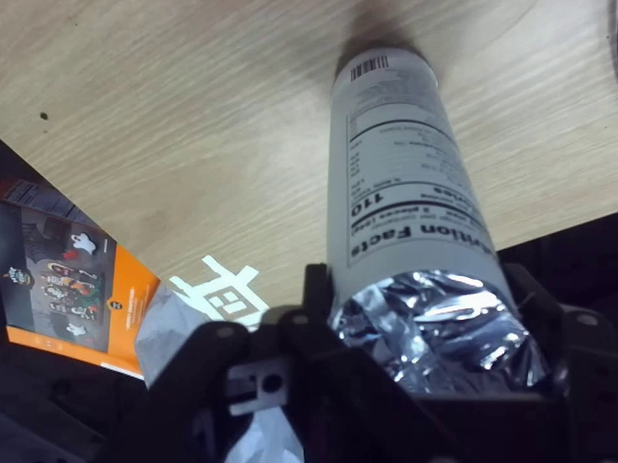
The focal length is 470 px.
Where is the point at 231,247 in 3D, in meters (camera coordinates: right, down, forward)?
(-0.066, 0.014, 0.407)

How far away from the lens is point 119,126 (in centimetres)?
33.9

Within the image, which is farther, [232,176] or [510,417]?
[232,176]

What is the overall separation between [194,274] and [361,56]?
0.829 feet

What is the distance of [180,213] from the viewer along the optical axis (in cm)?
38.7

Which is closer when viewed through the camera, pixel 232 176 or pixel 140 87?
pixel 140 87

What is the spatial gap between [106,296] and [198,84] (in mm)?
454

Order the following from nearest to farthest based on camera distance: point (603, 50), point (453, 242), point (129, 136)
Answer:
point (453, 242) < point (603, 50) < point (129, 136)

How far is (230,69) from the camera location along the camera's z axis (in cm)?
30.1

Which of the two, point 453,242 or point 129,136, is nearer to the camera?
point 453,242

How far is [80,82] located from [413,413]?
0.322 metres

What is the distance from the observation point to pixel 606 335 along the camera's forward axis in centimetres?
11.3

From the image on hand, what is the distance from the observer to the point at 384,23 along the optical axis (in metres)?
0.271

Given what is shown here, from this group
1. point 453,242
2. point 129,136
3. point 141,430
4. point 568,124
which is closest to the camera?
point 141,430

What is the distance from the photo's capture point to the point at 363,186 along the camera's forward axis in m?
0.173

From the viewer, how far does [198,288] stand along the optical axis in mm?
447

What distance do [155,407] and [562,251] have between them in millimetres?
1380

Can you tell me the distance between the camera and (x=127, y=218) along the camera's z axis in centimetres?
39.6

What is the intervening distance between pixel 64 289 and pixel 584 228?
3.945ft

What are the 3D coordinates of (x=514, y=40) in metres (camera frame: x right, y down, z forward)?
(0.118, -0.110, 0.268)

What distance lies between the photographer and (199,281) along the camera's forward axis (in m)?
0.440

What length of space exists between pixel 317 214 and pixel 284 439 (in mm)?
358

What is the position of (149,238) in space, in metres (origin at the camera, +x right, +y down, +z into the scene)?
(-0.136, 0.006, 0.410)
